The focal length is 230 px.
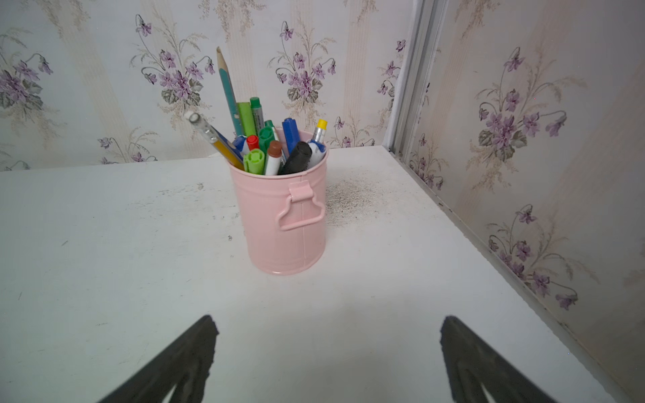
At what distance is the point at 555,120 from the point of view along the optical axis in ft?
0.84

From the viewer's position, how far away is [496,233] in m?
0.33

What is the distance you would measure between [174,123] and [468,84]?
526mm

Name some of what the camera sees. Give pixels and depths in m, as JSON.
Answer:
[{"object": "pink pen cup", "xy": [285, 216], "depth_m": 0.202}]

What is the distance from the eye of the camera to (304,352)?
0.19 metres

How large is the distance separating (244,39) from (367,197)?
1.085 ft

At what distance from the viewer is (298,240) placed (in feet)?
0.74

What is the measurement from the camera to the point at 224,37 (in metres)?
0.39

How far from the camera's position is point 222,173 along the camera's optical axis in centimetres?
39.7

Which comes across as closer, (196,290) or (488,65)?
(196,290)

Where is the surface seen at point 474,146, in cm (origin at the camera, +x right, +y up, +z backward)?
(24.2, 8.0, -35.9)

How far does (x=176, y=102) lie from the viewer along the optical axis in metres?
0.42

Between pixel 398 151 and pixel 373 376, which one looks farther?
pixel 398 151

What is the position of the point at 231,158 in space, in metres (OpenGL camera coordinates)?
(-0.075, 0.033, -0.189)

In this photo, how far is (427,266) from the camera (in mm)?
264

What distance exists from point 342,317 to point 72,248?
309 millimetres

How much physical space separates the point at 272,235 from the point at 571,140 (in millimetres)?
332

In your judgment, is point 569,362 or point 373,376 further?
point 569,362
